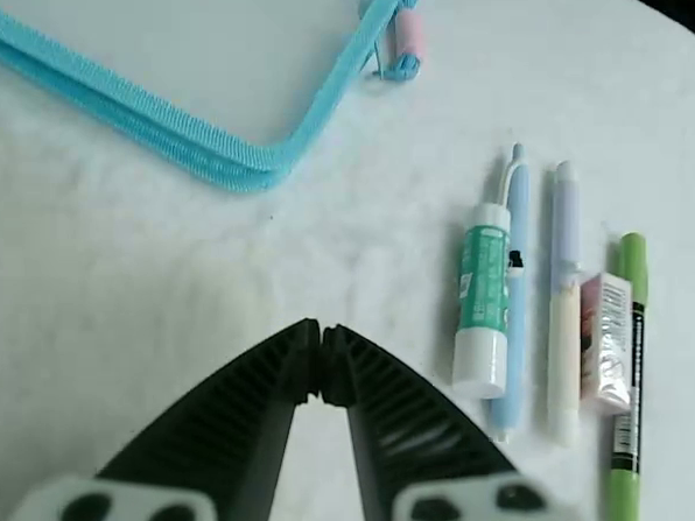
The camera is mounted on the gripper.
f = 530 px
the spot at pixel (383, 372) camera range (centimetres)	11.4
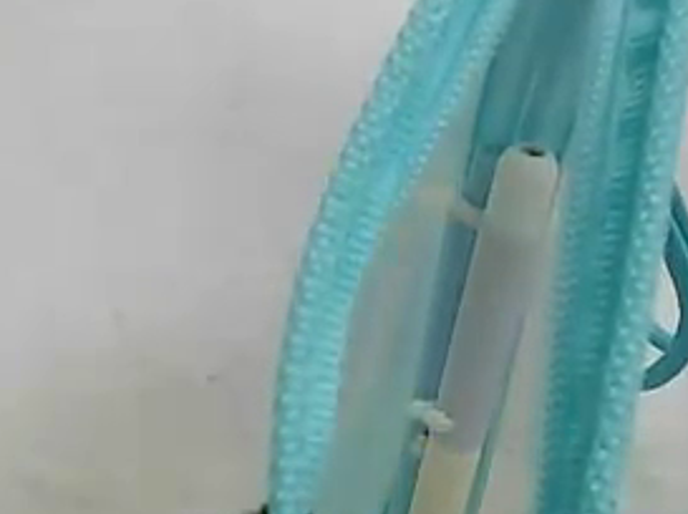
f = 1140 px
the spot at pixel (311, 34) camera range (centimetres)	34.0
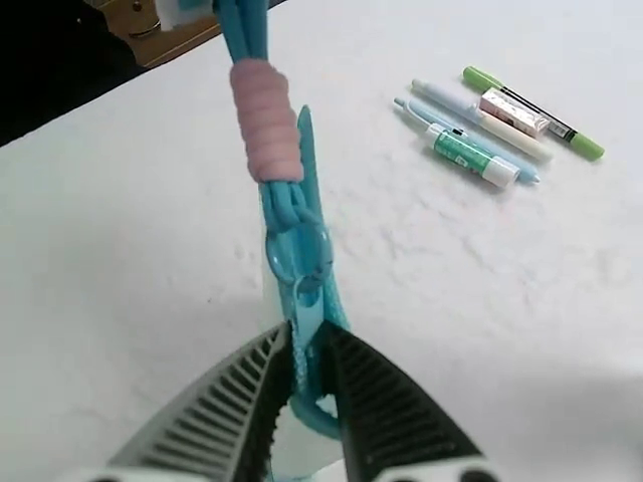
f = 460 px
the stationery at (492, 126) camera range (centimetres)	32.4
